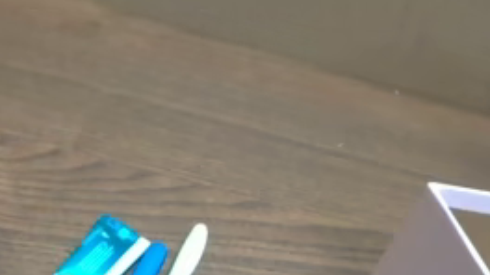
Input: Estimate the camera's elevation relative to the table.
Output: About 0.241 metres
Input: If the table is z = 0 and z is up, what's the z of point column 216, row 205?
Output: About 0.000 metres
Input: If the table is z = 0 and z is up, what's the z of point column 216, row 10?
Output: About 0.028 metres
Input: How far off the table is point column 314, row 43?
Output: About 0.024 metres
